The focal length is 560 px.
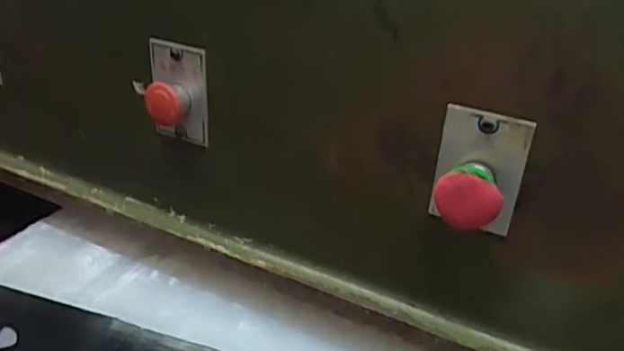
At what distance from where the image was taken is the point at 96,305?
53.8 centimetres

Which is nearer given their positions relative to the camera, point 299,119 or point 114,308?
point 114,308

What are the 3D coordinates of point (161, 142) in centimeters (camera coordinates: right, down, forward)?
(-14.5, -3.2, 54.2)

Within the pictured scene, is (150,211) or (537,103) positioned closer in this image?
(537,103)

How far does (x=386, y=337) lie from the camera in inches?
18.88

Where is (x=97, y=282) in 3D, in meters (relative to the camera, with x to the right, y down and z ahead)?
(-0.219, 0.109, 0.573)

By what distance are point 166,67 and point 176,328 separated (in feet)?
0.782

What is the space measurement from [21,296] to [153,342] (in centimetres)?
14.6

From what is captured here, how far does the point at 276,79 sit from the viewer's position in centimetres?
59.7

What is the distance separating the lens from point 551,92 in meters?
0.362

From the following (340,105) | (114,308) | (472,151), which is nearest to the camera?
(472,151)

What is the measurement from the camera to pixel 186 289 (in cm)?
57.9

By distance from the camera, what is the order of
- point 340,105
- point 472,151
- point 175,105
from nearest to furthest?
point 472,151
point 175,105
point 340,105

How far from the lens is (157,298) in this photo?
1.841 ft

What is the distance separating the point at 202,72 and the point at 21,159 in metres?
0.274

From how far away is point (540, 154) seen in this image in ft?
1.242

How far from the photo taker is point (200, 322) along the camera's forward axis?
525mm

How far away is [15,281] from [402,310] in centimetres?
37.9

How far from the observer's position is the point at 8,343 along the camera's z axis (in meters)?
0.502

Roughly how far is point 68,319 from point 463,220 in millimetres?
372

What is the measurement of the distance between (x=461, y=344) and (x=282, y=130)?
1.309 feet

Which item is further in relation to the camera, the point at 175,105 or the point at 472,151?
the point at 175,105

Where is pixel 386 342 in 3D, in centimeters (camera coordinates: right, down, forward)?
(6.4, 14.3, 48.2)
